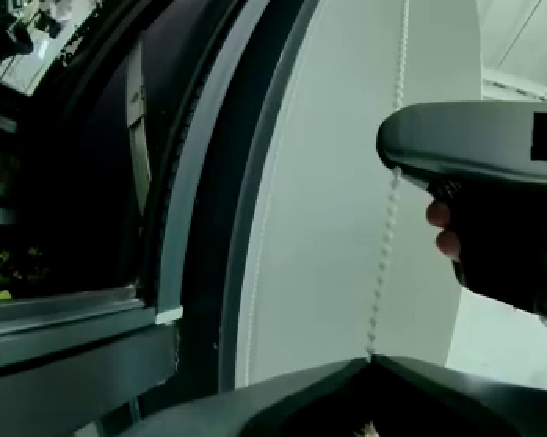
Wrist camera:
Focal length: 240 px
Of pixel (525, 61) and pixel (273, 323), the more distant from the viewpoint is pixel (525, 61).
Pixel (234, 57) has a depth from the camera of 23.8 centimeters.
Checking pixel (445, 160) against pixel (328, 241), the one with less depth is pixel (445, 160).
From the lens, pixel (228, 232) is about 23.7 centimeters away.
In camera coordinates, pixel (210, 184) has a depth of 25.1 centimeters.
